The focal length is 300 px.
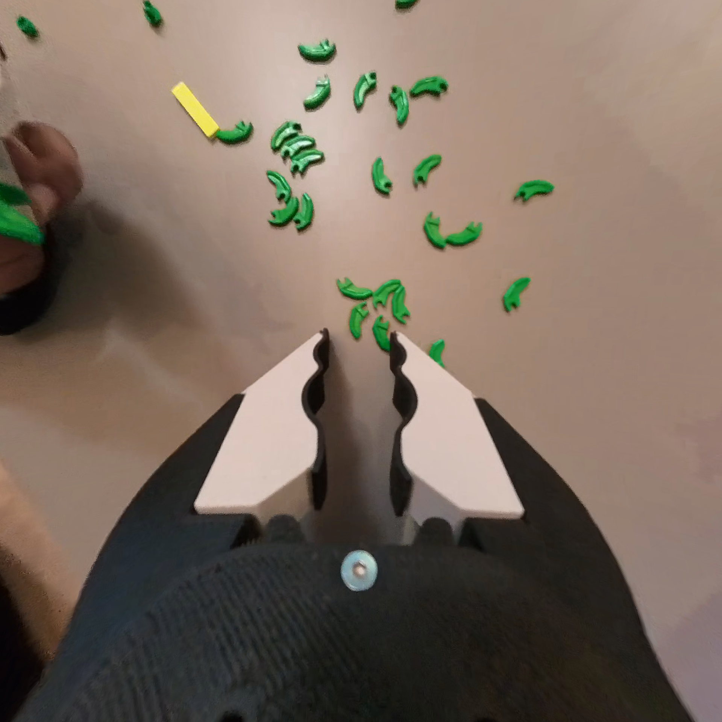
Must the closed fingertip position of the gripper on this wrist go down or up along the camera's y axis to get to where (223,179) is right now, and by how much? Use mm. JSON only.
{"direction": "up", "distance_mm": 83}

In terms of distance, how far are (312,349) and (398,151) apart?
120 mm

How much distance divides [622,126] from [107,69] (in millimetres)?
273

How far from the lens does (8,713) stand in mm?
172

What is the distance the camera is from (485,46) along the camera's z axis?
0.156 meters

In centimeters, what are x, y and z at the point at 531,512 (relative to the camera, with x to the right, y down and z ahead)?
(3.5, 3.1, 6.2)

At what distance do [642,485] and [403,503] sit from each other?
15.1 centimetres

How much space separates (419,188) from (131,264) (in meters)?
0.159

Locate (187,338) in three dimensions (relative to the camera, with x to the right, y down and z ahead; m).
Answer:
(-0.093, -0.012, 0.162)

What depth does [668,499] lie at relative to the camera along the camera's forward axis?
15.0 cm

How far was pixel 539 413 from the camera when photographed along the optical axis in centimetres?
15.4

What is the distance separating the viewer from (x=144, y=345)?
0.536ft

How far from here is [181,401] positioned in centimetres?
16.2

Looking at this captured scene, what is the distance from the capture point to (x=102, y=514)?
164 millimetres

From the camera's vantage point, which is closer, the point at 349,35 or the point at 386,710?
the point at 386,710

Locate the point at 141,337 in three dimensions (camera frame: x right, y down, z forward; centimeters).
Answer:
(-11.8, -1.3, 16.3)

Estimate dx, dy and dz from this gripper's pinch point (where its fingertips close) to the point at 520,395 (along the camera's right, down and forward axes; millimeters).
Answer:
(81, 32, 2)

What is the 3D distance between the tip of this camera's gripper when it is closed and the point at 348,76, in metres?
0.136

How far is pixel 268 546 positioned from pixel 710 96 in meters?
0.270

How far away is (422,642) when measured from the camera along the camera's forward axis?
4.2 centimetres

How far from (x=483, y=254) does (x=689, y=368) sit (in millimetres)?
116

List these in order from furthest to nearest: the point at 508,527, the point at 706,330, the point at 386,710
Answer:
the point at 706,330 → the point at 508,527 → the point at 386,710

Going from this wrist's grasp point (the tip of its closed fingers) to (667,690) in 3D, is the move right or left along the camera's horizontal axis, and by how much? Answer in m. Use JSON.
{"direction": "right", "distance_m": 0.042}

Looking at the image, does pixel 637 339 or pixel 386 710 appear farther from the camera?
pixel 637 339

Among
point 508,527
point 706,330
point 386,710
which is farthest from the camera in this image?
point 706,330

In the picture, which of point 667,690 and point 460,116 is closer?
point 667,690

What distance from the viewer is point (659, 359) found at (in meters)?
0.151
